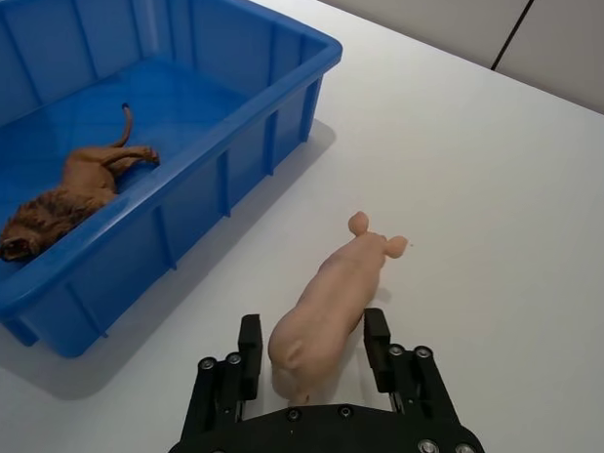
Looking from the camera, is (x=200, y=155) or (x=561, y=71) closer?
(x=200, y=155)

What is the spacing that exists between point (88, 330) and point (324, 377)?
0.104 metres

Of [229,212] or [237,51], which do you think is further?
[237,51]

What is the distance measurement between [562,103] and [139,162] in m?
0.407

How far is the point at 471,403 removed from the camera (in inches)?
7.31

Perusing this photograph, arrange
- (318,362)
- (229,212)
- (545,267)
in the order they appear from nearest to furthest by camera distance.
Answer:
(318,362) < (229,212) < (545,267)

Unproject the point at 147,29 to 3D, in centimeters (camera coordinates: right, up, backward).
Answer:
(-12.3, 15.8, -30.5)

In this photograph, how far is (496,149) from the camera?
1.063 ft

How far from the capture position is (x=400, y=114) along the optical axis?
336 millimetres

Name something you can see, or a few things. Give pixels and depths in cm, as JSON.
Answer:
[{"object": "box", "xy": [323, 57], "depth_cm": 23.4}, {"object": "brown lion doll", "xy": [70, 193], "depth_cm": 18.4}, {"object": "table", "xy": [479, 188], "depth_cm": 28.9}, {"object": "pink pig doll", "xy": [333, 287], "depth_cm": 16.0}]

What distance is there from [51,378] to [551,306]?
0.268 metres

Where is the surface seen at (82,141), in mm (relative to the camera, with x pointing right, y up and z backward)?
(-144, 56, -250)

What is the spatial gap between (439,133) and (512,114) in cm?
9.5

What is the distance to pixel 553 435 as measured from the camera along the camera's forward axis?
0.182 meters

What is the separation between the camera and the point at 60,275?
123 mm

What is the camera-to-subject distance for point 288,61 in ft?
0.881

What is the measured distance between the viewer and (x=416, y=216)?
0.857ft

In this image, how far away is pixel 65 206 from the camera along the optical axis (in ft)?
0.590
